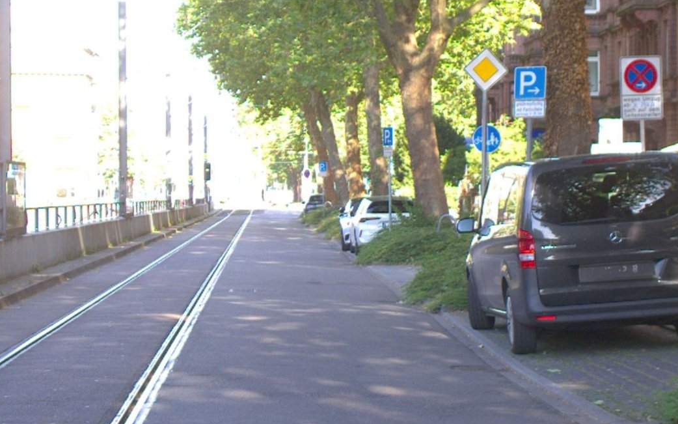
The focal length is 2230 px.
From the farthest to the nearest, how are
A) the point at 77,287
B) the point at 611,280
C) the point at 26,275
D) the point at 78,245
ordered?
the point at 78,245, the point at 77,287, the point at 26,275, the point at 611,280

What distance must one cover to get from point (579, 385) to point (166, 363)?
4.29 m

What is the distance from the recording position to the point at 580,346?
21.7 metres

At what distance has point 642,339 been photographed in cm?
2428

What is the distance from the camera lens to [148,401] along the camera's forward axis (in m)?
18.0

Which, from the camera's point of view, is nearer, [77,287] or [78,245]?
[77,287]

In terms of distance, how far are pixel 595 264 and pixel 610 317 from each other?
1.69 ft

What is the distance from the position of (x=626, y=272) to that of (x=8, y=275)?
1298 cm

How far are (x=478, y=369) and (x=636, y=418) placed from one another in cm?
527

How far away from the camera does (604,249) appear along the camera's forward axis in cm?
2093

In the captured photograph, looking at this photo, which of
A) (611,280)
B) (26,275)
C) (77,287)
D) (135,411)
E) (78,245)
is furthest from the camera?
(78,245)

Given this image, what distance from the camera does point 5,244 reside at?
106 feet

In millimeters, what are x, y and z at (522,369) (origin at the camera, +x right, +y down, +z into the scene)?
(1740, 1482, 21213)

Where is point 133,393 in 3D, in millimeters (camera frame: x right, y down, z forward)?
(-1734, 1515, 18734)

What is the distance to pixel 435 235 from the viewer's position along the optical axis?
154 feet

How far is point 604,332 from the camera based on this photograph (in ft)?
68.6

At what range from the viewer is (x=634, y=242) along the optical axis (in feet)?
68.6

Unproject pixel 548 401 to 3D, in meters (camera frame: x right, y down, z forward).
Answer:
(1.74, 1.56, 18.58)

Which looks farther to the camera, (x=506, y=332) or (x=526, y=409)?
(x=506, y=332)

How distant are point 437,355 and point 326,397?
4.99m

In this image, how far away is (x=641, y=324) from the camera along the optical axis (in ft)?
68.5

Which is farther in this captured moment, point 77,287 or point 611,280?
point 77,287

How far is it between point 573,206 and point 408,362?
98.5 inches
